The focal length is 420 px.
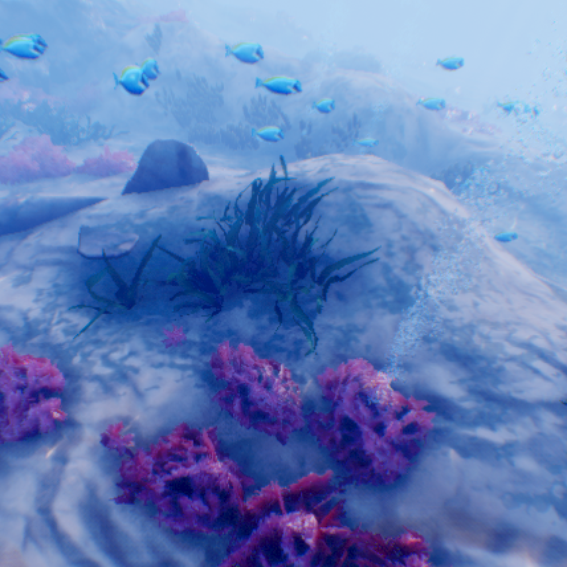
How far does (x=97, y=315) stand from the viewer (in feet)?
18.4

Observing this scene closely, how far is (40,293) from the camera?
6.47m

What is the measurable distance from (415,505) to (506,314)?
3.16 m

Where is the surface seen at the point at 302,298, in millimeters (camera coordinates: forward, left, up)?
(6308, -249, -252)

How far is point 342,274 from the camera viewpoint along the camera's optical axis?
647cm

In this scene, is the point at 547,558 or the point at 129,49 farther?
the point at 129,49

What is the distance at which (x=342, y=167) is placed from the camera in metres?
8.37

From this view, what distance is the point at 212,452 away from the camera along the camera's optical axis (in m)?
4.30

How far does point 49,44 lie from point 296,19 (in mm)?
60376

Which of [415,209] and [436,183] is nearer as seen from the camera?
[415,209]

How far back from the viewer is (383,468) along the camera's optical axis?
4.64 m

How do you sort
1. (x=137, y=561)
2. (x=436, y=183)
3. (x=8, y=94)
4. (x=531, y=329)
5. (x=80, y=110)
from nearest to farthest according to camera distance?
(x=137, y=561)
(x=531, y=329)
(x=436, y=183)
(x=8, y=94)
(x=80, y=110)

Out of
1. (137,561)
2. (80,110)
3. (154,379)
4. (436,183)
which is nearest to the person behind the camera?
(137,561)

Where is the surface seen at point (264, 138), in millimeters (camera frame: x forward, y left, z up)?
(9650, 485, 3092)

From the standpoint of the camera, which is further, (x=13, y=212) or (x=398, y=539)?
(x=13, y=212)

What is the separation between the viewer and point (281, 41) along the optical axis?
38.4 m

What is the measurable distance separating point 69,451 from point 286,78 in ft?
20.3

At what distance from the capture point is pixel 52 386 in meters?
4.79

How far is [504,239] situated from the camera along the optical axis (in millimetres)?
10348

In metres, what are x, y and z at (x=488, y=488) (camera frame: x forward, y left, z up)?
(4.58, -2.14, -2.19)

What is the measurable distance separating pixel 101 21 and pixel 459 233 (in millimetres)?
19750

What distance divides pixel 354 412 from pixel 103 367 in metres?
3.23

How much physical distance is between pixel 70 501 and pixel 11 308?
11.9 feet
